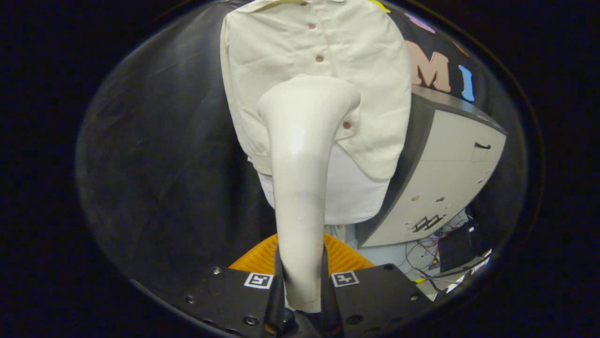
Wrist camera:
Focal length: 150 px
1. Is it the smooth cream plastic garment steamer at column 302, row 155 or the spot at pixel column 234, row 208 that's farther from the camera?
spot at pixel column 234, row 208
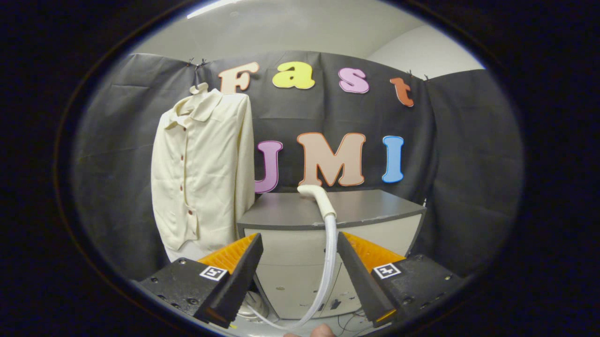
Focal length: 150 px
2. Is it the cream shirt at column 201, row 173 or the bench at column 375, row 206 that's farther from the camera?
bench
